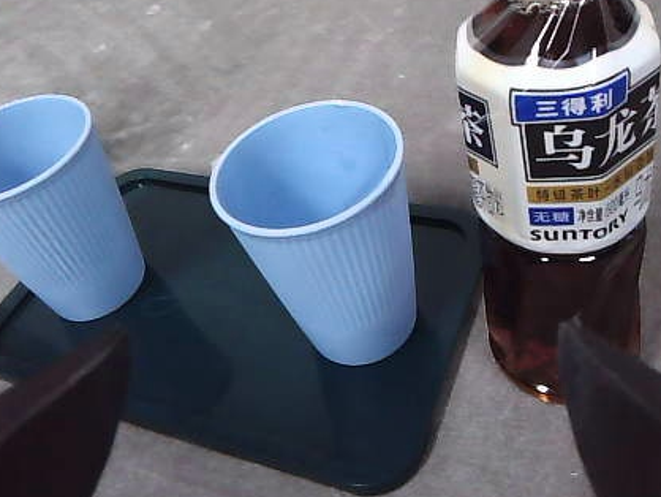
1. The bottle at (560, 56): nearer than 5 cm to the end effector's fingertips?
No
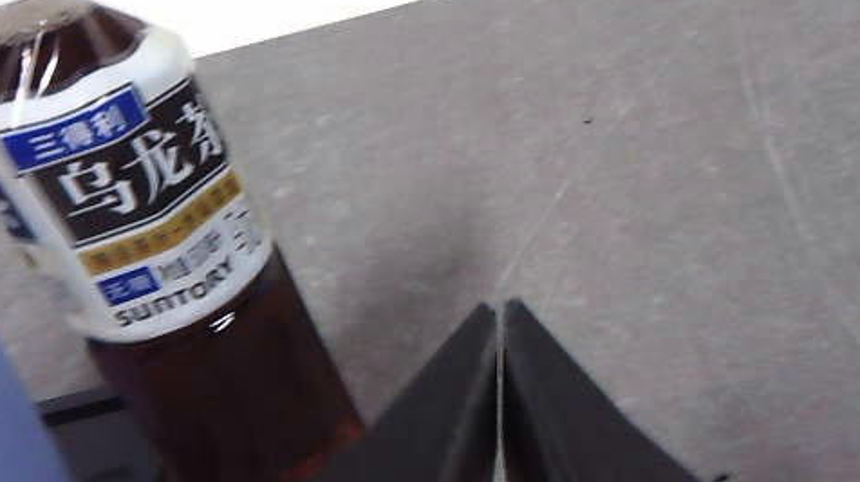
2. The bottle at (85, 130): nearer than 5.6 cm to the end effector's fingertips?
No
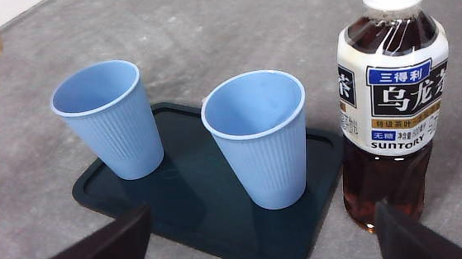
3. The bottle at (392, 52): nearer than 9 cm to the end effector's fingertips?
No
